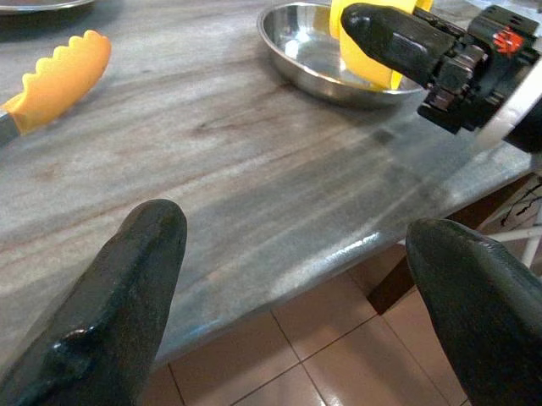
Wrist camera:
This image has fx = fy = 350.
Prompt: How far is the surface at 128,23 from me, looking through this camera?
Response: 0.279 meters.

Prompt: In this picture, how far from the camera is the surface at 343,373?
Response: 0.815 meters.

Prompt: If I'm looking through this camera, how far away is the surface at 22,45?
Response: 0.231 meters.

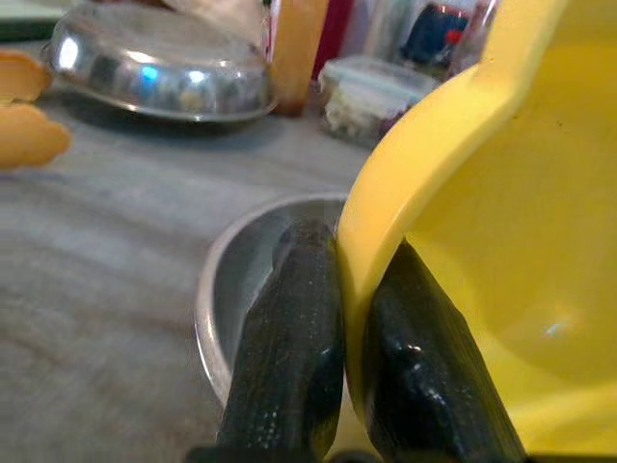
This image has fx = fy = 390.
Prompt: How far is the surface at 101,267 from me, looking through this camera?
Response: 0.143 meters.

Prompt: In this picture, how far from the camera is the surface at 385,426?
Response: 0.061 meters.

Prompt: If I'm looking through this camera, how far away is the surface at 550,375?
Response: 0.134 meters.

